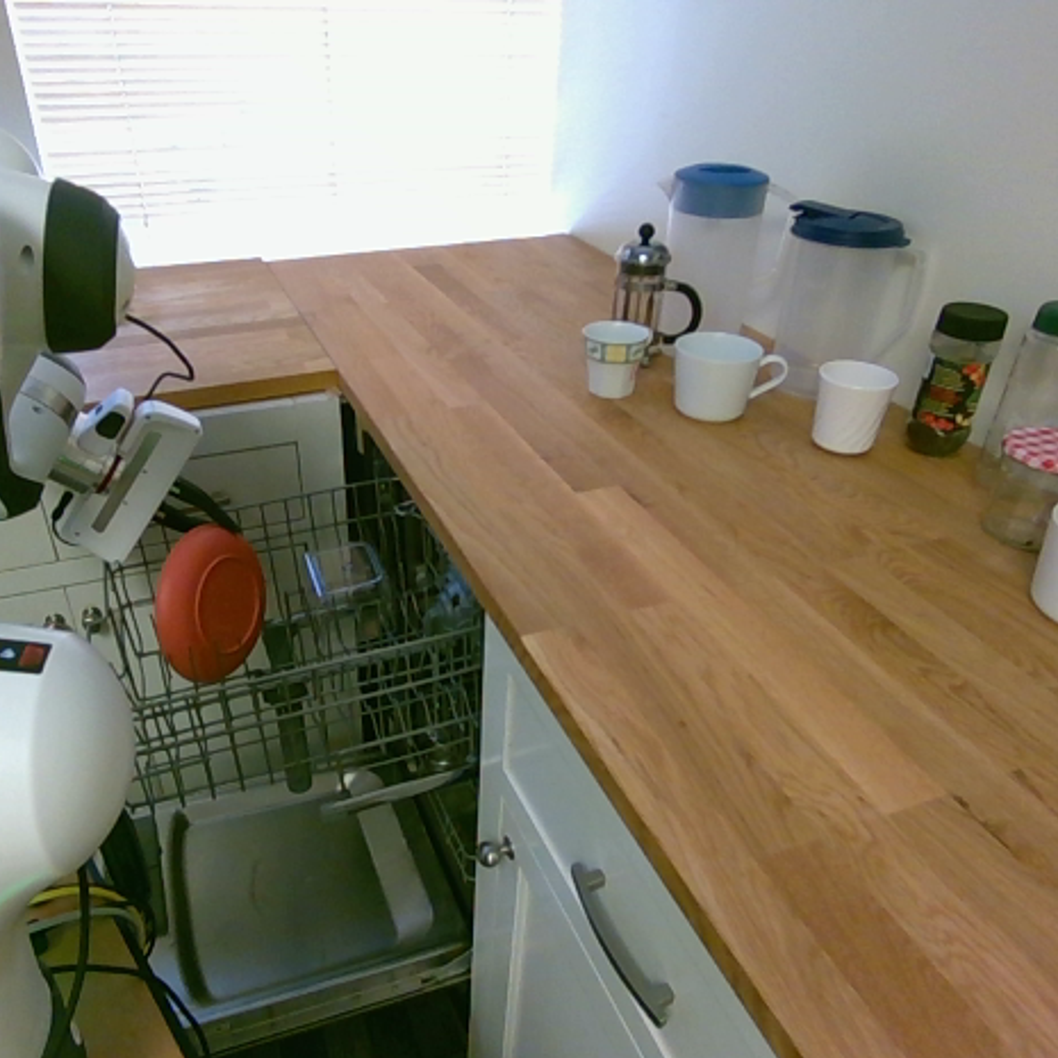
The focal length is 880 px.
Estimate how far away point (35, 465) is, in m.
0.861
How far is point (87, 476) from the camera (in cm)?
97.7
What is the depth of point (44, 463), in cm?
87.3
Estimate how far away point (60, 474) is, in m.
0.970
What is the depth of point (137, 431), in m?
0.994
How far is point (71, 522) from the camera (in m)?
1.020
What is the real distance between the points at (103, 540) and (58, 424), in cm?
19.8
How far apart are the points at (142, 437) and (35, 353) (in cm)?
16.2
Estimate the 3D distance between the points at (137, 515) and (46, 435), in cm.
18.7
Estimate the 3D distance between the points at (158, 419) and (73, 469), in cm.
10.5
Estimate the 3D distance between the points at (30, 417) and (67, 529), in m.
0.202
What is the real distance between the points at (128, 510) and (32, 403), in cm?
20.3
